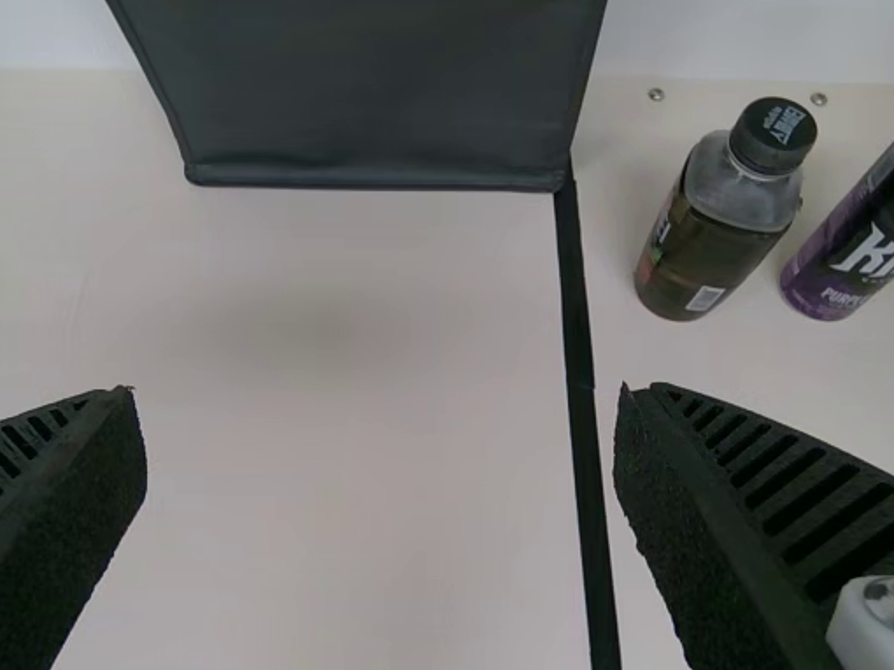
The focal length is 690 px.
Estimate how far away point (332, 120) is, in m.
0.486
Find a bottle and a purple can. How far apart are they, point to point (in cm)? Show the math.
Bottle: at (723, 213), depth: about 38.7 cm
Purple can: at (891, 216), depth: about 39.6 cm
Difference in the image plane: about 10.3 cm
Depth difference = 39.6 - 38.7 = 0.9 cm
Straight-line distance = sqrt(difference in the image plane^2 + depth difference^2) = sqrt(10.3^2 + 0.9^2) = 10.3 cm
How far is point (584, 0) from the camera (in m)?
0.402
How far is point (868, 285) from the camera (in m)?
0.447
